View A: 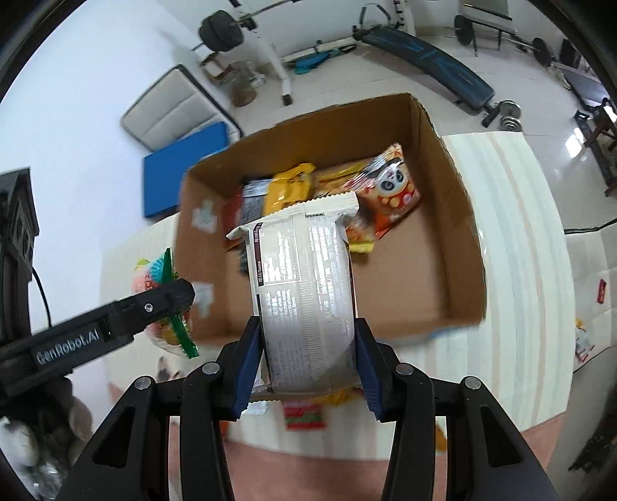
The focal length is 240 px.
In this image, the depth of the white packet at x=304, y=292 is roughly 3.8 inches.
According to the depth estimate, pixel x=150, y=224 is 33.6 inches from the camera.
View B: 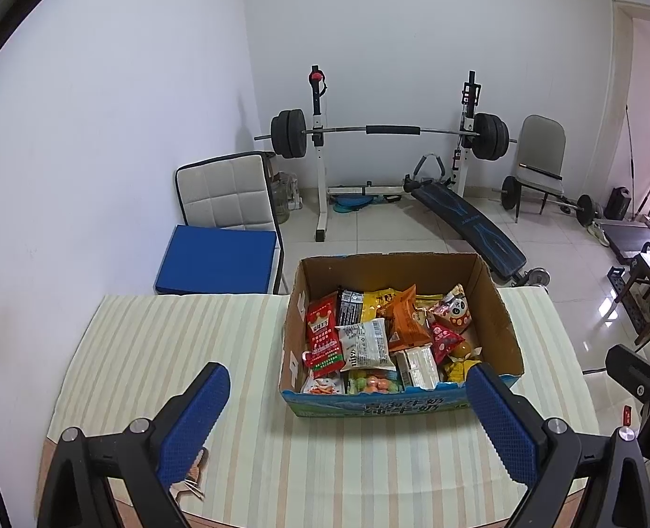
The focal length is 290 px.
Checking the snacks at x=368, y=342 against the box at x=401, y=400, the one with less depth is the box.
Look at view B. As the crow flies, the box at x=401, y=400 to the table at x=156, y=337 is 20.5 inches.
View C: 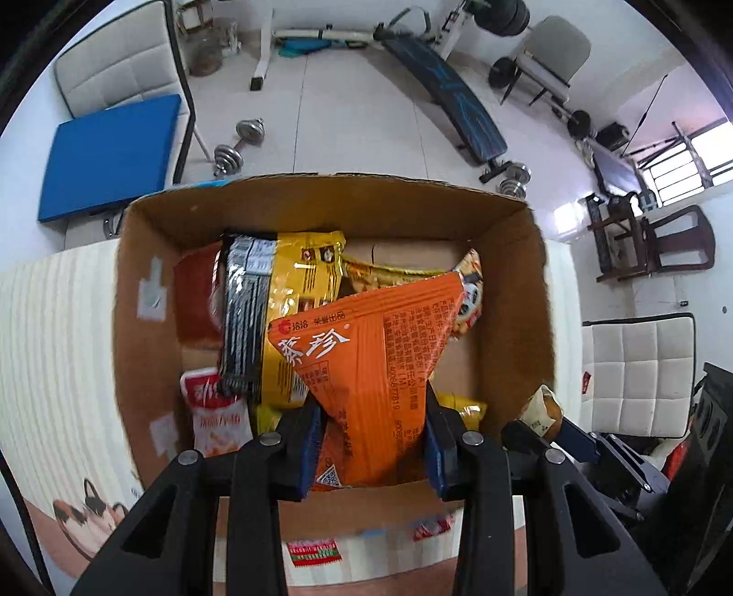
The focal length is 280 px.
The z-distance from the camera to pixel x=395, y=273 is 9.6 inches.
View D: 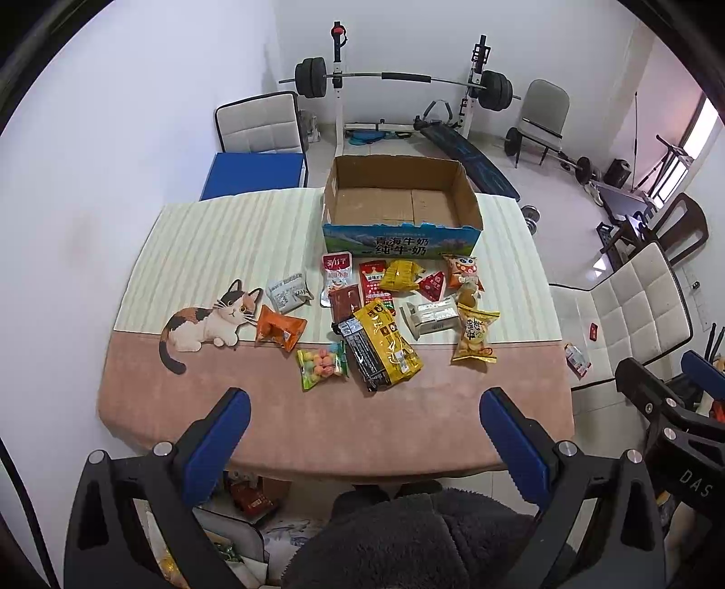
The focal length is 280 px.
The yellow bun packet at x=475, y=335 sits 19.7 inches from the camera.
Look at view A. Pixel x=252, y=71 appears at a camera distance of 55.4 inches.
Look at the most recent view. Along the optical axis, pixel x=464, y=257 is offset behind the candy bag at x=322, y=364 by 3.5 inches.
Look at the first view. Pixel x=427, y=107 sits 40.1 inches from the camera.
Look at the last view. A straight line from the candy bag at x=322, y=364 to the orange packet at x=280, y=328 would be 4.2 inches long.
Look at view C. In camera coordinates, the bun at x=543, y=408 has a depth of 5.1 inches.
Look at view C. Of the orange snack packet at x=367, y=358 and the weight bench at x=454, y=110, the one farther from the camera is the weight bench.
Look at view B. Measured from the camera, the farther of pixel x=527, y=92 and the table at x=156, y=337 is pixel x=527, y=92.
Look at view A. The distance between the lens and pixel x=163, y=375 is 16.2 inches.
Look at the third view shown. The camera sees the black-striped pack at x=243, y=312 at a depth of 8.3 inches.
